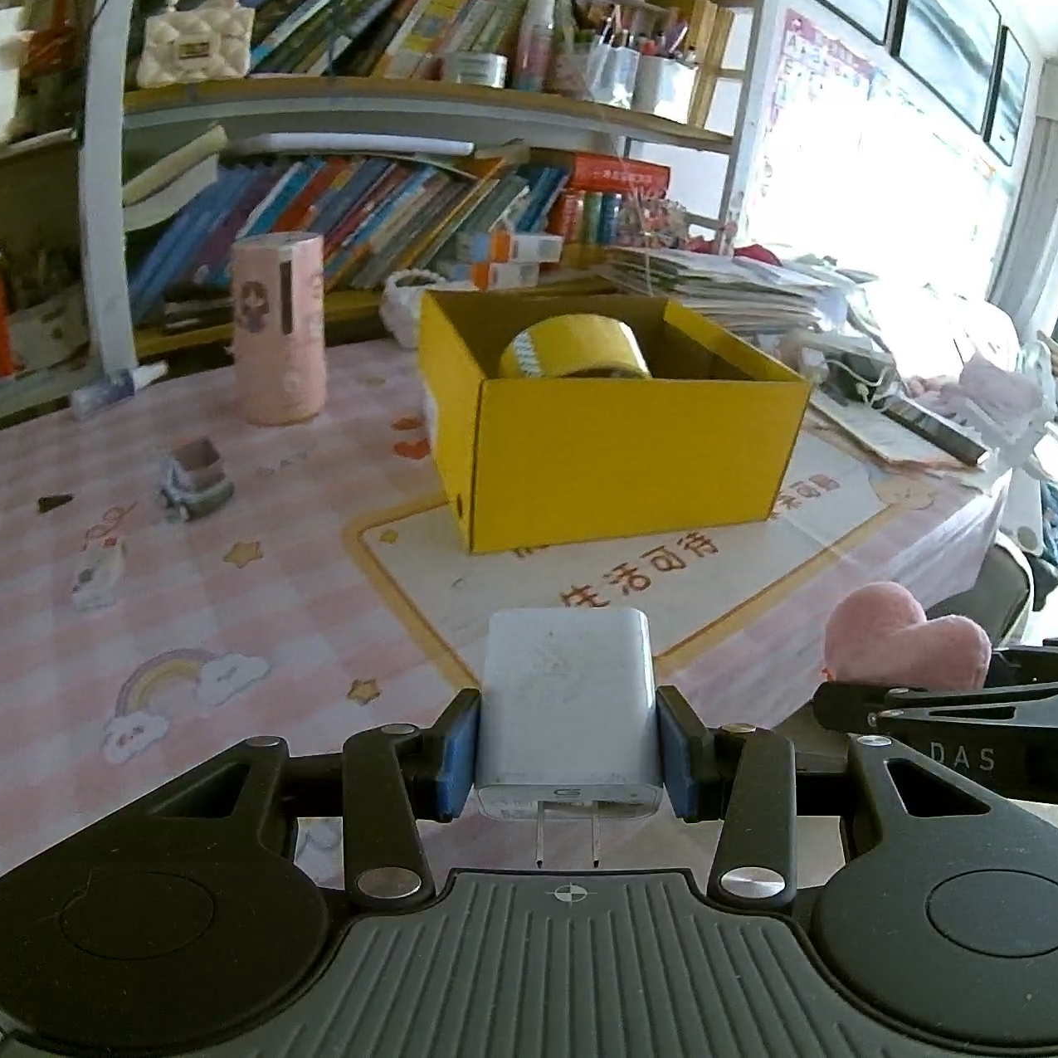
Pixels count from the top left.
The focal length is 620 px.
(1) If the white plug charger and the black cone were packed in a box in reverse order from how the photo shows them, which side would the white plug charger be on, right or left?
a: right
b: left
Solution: b
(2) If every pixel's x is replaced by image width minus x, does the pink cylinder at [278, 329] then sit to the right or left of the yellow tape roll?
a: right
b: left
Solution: a
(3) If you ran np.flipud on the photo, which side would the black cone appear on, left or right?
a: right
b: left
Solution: b
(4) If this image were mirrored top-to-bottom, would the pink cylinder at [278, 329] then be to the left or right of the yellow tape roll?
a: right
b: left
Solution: b
